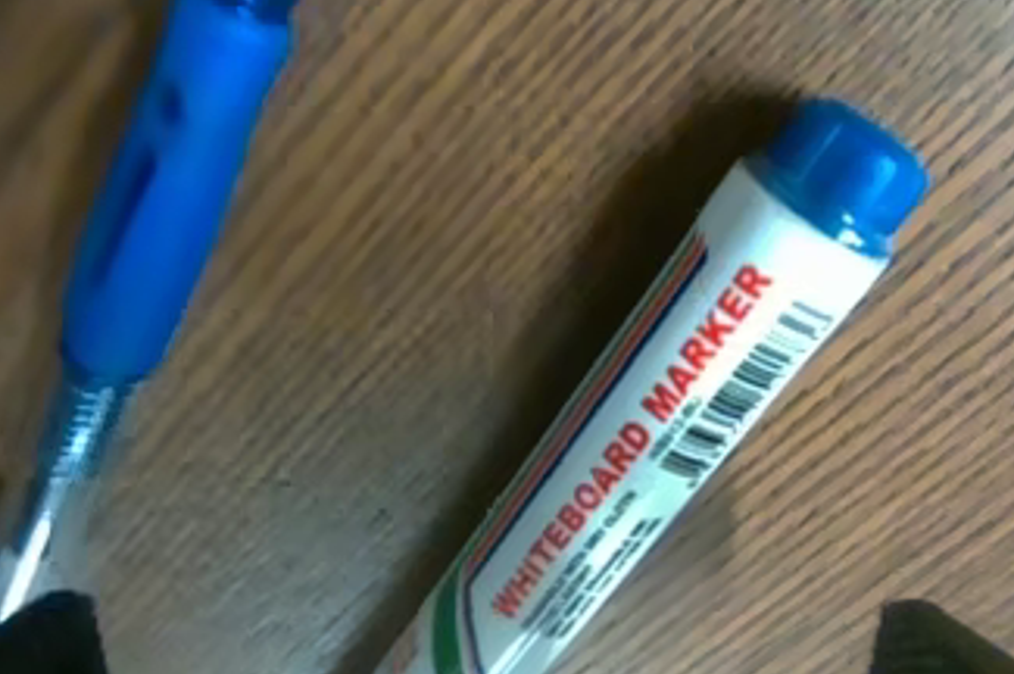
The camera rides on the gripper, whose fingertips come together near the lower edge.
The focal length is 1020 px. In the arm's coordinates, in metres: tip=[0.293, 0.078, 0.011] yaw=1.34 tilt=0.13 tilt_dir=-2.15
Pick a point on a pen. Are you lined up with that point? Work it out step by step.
Pen: at (160, 216)
Going straight down, the gripper lands at: (498, 588)
Gap right in the image ≈ -0.032 m
Gap up in the image ≈ 0.037 m
Image right, in the arm's axes = (cos(yaw), sin(yaw)) = (cos(1.34), sin(1.34)) = (0.229, 0.973)
Image up, in the arm's axes = (-sin(yaw), cos(yaw)) = (-0.973, 0.229)
Move = gap right · image right + gap up · image up = -0.032 · (0.229, 0.973) + 0.037 · (-0.973, 0.229) = (-0.043, -0.023) m
Target = tip + move = (0.293, 0.078) + (-0.043, -0.023) = (0.250, 0.055) m
Length of the move = √((-0.043)² + (-0.023)²) = 0.049 m
Lined up (within 0.02 m)? 0.049 ≥ 0.02, so no
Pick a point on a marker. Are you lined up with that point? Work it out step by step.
Marker: at (625, 478)
Going straight down, the gripper lands at: (498, 588)
Gap right in the image ≈ 0.012 m
Gap up in the image ≈ 0.014 m
Image right, in the arm's axes = (cos(yaw), sin(yaw)) = (cos(1.34), sin(1.34)) = (0.229, 0.973)
Image up, in the arm's axes = (-sin(yaw), cos(yaw)) = (-0.973, 0.229)
Move = gap right · image right + gap up · image up = 0.012 · (0.229, 0.973) + 0.014 · (-0.973, 0.229) = (-0.011, 0.015) m
Target = tip + move = (0.293, 0.078) + (-0.011, 0.015) = (0.282, 0.093) m
Length of the move = √((-0.011)² + 0.015²) = 0.019 m
Lined up (within 0.02 m)? 0.019 < 0.02, so yes
